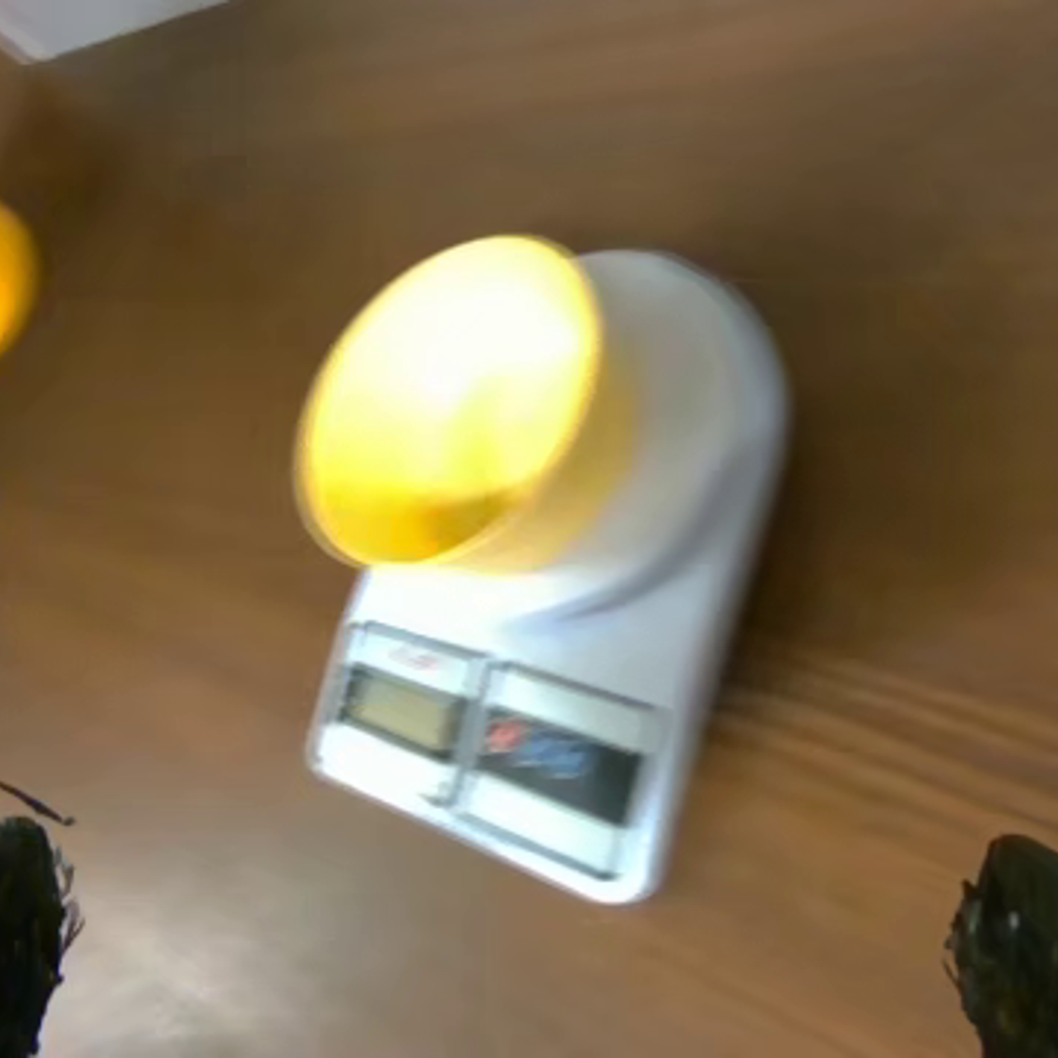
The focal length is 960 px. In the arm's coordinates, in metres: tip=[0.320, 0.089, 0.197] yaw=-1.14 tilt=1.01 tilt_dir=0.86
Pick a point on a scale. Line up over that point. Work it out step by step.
Scale: at (521, 686)
Where the gripper would land: (957, 952)
Gap right in the image ≈ -0.123 m
Gap up in the image ≈ 0.085 m
Image right, in the arm's axes = (cos(yaw), sin(yaw)) = (cos(-1.14), sin(-1.14)) = (0.418, -0.909)
Image up, in the arm's axes = (-sin(yaw), cos(yaw)) = (0.909, 0.418)
Move = gap right * image right + gap up * image up = -0.123 * (0.418, -0.909) + 0.085 * (0.909, 0.418) = (0.026, 0.147) m
New position = tip + move = (0.320, 0.089) + (0.026, 0.147) = (0.346, 0.236) m
Distance to move = sqrt(0.026^2 + 0.147^2) = 0.149 m
Already lined up (within 0.02 m)? 0.149 >= 0.02, so no
